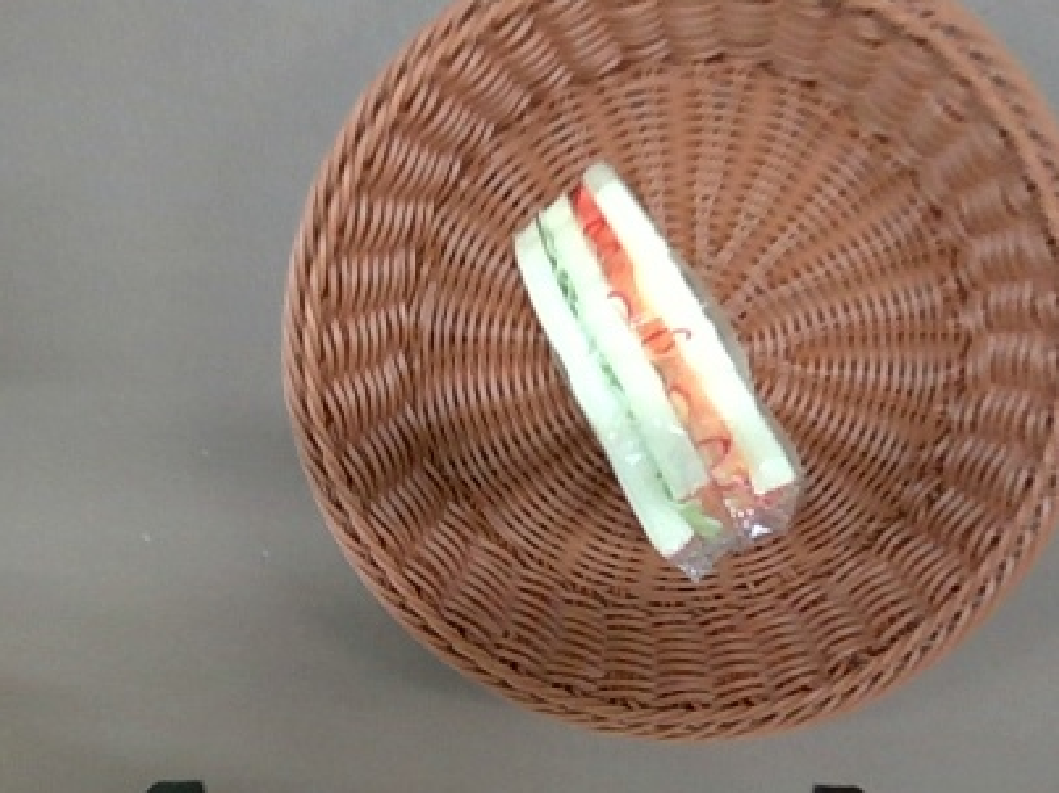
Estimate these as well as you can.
1. How wide is the basket from the gripper's point of view (cm)? Number only.
29.2
2. What's the sandwich's width (cm)? Number only.
5.2
3. Give an estimate of the distance between the basket seen at (928, 174) and the sandwich seen at (653, 392). (in cm) Number only.
15.1
